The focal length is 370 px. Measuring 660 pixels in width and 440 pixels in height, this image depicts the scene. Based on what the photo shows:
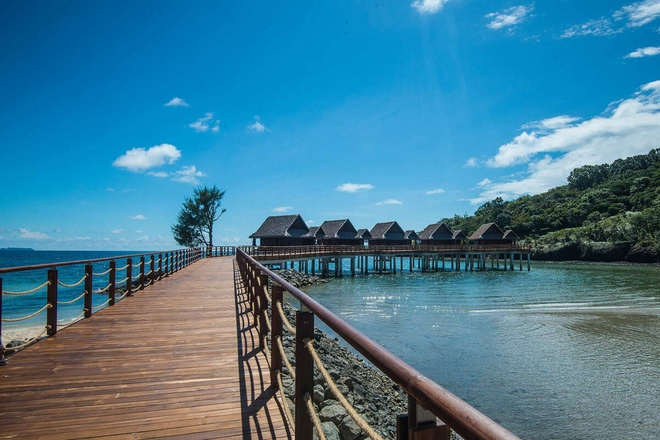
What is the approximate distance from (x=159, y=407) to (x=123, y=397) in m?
0.45

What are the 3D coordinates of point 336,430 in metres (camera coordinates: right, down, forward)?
(0.08, 2.72, 4.71)

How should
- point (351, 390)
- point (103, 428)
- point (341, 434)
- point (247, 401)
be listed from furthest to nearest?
point (351, 390) → point (341, 434) → point (247, 401) → point (103, 428)

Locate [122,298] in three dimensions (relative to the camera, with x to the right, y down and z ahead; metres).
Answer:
(-4.85, 1.85, 8.55)

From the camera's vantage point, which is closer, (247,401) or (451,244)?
(247,401)

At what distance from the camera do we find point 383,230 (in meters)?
44.6

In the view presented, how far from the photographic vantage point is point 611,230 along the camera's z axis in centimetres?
4978

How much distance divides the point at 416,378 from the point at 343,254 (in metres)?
32.7

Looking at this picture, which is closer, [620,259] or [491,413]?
[491,413]

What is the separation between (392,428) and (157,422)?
167 inches

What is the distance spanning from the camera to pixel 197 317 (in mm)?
6590

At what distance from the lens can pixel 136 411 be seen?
2.99 meters

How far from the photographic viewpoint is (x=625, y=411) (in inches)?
274

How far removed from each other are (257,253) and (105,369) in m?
22.9

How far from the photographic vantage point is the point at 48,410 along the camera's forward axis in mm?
3006

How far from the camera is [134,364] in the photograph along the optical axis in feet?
13.3

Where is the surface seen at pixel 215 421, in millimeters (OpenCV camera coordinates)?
(-890, 1568, 2848)

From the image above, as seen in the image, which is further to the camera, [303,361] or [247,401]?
[247,401]

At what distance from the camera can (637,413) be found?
6.86 meters

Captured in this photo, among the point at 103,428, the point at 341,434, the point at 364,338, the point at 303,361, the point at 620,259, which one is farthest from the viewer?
the point at 620,259

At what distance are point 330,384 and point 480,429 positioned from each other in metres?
1.15

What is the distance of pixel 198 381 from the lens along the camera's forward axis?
362 cm

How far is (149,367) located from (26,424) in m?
1.27
